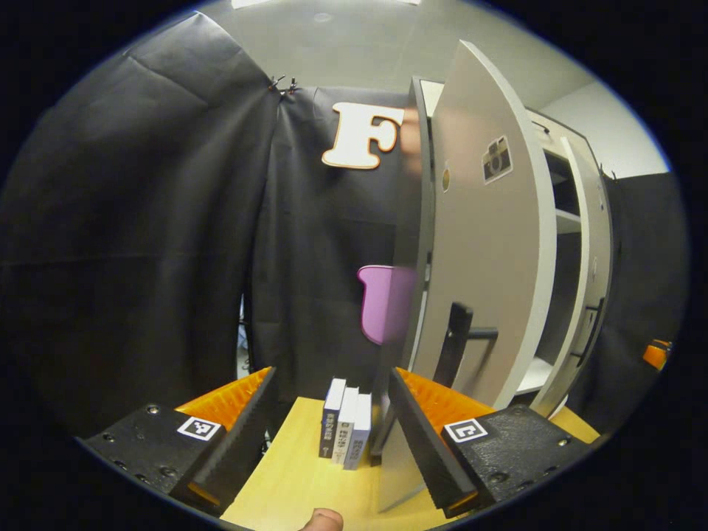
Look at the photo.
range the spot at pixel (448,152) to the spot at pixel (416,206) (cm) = 12.9
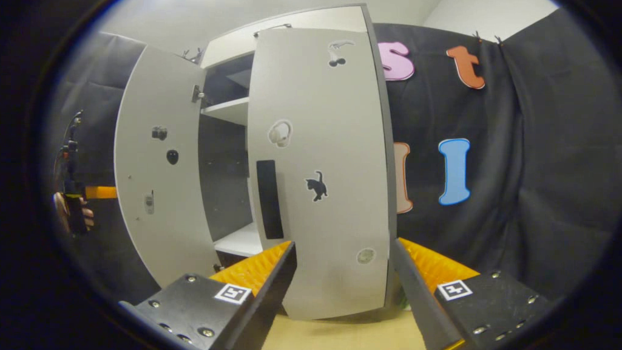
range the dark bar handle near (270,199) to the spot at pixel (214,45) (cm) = 59.0
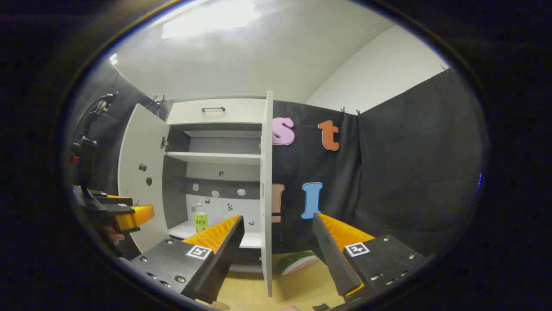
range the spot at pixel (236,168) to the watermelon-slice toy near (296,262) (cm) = 79.4
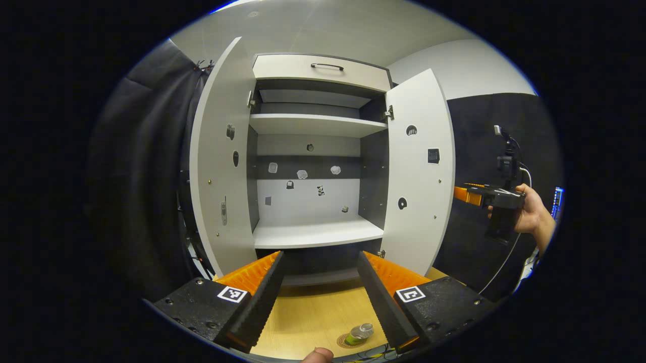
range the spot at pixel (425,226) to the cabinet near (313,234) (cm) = 38.2
